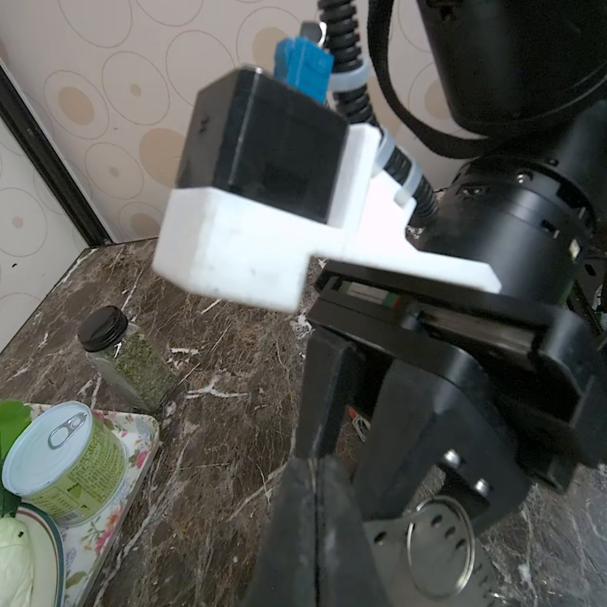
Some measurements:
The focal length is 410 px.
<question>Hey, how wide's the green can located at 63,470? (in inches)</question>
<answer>About 3.6in</answer>
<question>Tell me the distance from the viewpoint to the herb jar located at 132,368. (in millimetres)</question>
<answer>About 391mm</answer>
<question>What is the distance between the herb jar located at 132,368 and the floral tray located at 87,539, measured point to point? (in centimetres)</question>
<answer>About 13.0cm</answer>
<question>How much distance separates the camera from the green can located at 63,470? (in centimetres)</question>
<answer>About 32.0cm</answer>
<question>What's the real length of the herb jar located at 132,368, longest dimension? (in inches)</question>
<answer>About 4.3in</answer>
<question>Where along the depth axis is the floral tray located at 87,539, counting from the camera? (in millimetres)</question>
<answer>About 337mm</answer>
